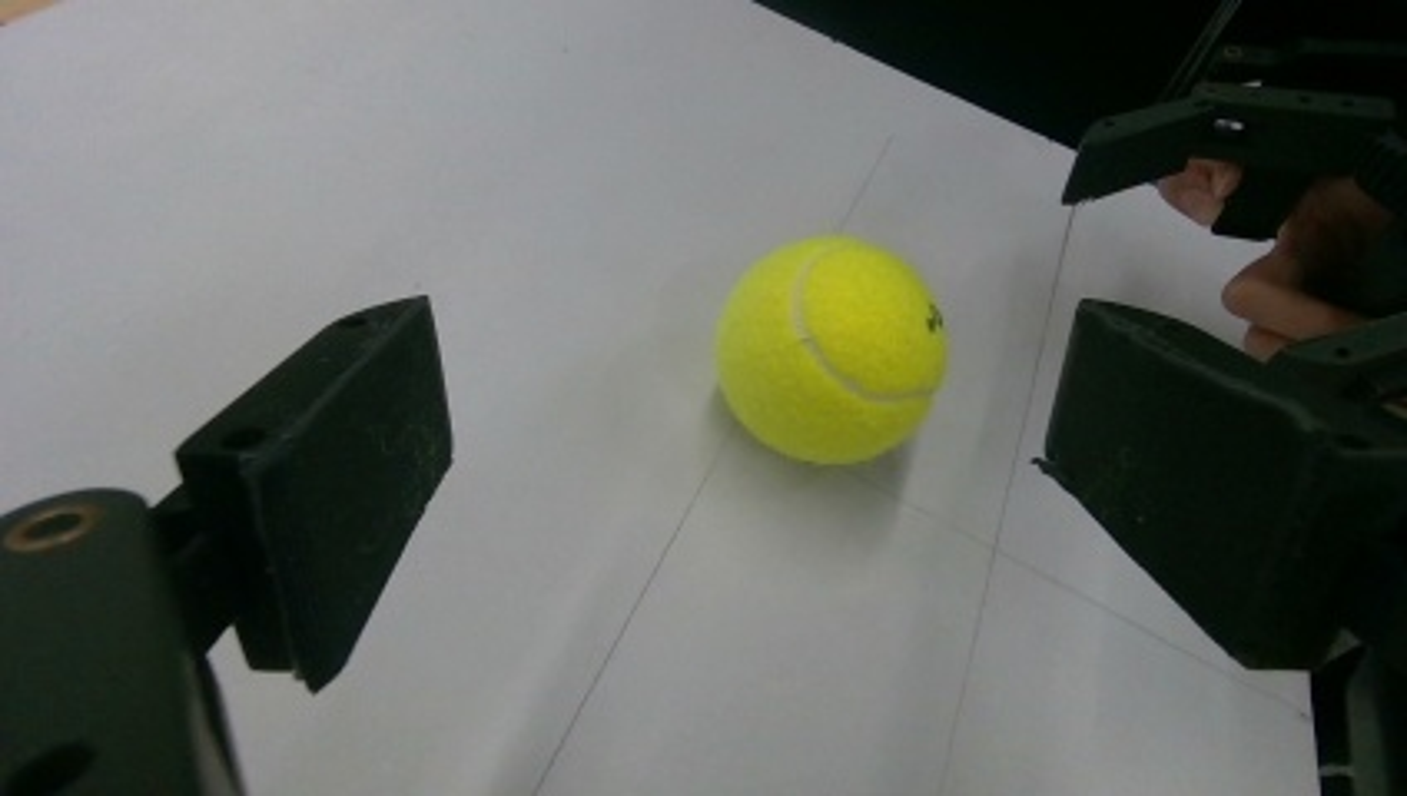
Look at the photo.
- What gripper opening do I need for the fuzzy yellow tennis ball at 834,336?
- A grasp on the fuzzy yellow tennis ball at 834,336 requires a jaw opening of about 0.062 metres.
